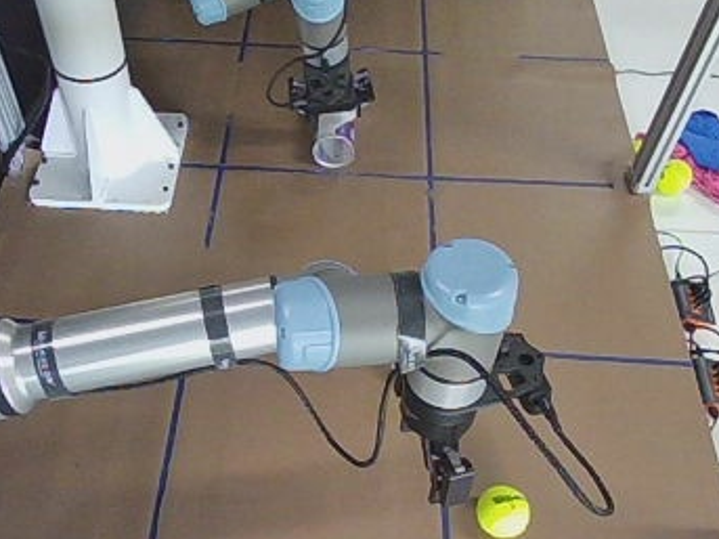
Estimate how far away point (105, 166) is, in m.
1.401
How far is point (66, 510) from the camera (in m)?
1.075
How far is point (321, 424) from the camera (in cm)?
115.2
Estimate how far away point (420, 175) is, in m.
1.467
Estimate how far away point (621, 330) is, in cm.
125.8
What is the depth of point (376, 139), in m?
1.517
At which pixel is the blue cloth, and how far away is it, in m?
(707, 139), 1.647 m
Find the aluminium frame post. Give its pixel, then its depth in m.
(705, 57), 1.201 m
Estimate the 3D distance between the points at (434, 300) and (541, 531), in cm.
58.1
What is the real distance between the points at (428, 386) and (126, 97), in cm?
90.2
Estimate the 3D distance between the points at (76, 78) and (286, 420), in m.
0.668
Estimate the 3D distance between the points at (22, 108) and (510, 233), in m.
0.910
